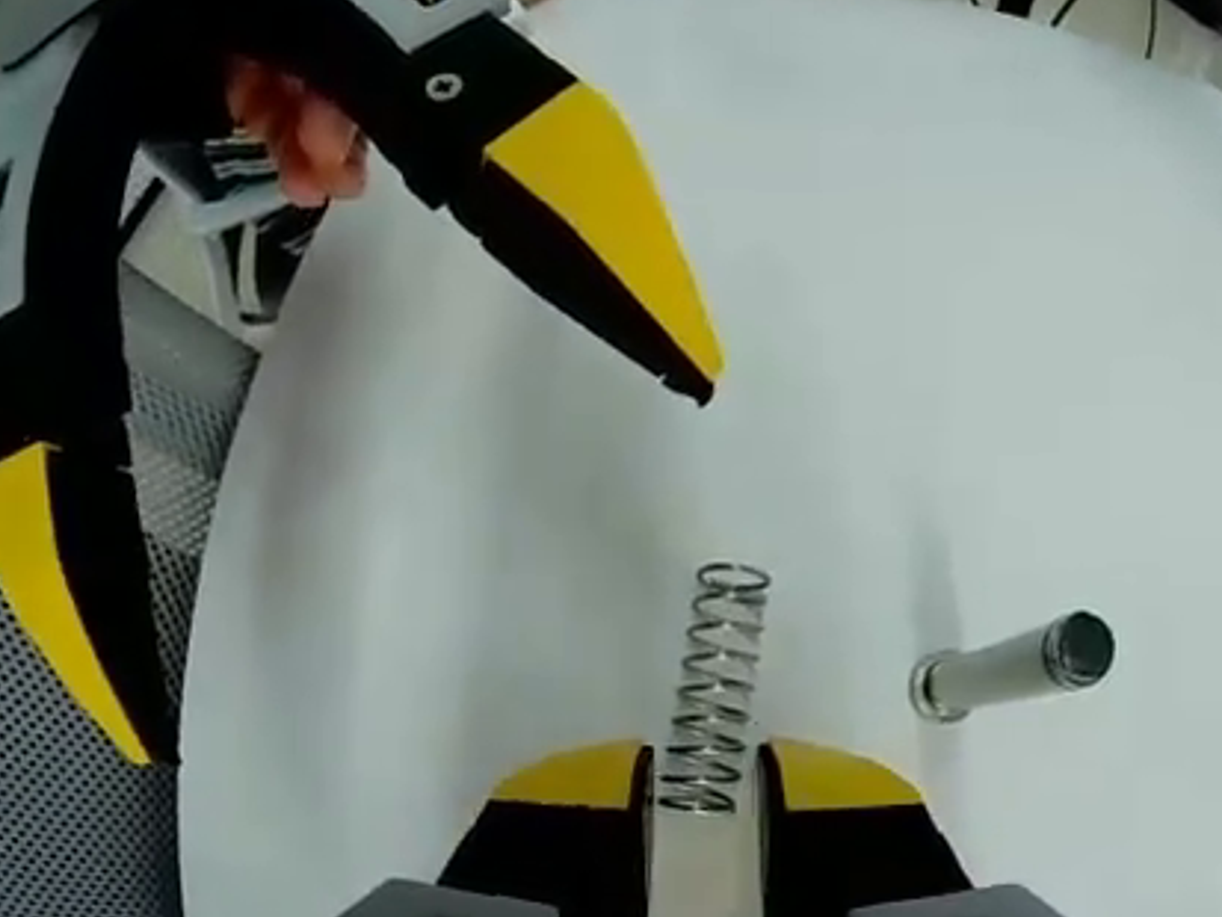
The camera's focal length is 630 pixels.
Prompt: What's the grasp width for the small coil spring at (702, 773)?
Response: 0.016 meters.

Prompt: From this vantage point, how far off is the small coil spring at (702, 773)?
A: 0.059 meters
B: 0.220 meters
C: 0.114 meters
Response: C

